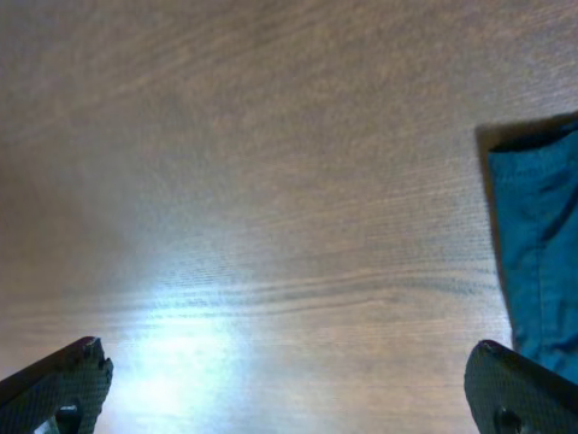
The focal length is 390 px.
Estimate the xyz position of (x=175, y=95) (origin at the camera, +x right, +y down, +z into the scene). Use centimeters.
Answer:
(-7.1, -7.5, 24.1)

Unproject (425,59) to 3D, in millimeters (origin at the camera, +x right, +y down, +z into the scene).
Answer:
(68, -78, 193)

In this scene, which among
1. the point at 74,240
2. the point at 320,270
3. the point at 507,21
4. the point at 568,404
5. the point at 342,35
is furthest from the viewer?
the point at 74,240

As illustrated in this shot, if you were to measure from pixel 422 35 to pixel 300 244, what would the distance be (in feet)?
0.453

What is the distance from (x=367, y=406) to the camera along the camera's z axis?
0.297 m

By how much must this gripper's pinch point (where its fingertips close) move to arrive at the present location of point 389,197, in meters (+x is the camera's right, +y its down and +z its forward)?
(0.059, -0.046, 0.132)

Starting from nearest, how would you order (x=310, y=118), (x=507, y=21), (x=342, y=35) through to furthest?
(x=507, y=21)
(x=342, y=35)
(x=310, y=118)

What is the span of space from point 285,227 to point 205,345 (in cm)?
13.9

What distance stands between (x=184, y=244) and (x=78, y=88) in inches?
5.02

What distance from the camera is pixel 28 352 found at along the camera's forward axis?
0.413 metres

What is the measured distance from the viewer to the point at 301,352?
295mm

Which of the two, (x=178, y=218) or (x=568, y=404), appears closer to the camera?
(x=568, y=404)

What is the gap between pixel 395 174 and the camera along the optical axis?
0.723 feet

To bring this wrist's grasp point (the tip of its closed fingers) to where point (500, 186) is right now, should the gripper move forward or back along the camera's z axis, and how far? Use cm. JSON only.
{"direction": "forward", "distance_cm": 10.2}

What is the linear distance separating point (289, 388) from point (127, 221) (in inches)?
7.23

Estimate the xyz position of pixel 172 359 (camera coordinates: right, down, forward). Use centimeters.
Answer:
(-10.3, 12.6, 34.4)

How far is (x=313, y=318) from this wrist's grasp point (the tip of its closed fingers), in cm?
18.8

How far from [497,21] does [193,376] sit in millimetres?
338

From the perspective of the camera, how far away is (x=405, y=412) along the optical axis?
0.946 feet

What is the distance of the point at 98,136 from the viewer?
0.892 feet

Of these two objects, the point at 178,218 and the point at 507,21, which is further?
the point at 178,218

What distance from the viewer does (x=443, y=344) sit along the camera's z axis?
0.255m

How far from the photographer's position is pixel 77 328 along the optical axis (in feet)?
1.207

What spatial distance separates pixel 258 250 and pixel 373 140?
10.8 cm

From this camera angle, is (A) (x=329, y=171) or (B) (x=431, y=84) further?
(A) (x=329, y=171)

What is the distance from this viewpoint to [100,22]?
9.33 inches

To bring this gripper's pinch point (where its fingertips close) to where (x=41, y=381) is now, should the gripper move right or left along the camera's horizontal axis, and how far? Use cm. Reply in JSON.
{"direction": "left", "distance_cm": 4.4}
